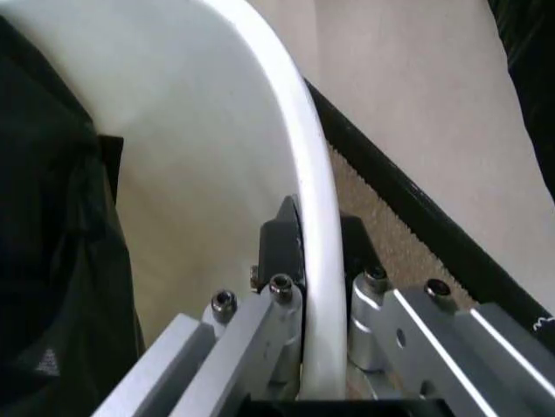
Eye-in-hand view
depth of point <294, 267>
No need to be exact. 10 cm.
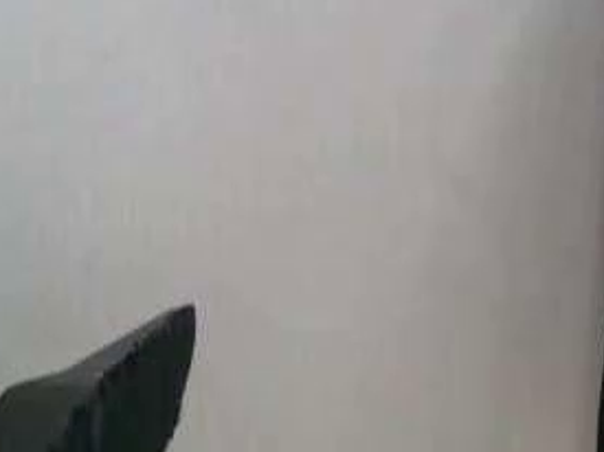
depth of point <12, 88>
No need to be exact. 50 cm.
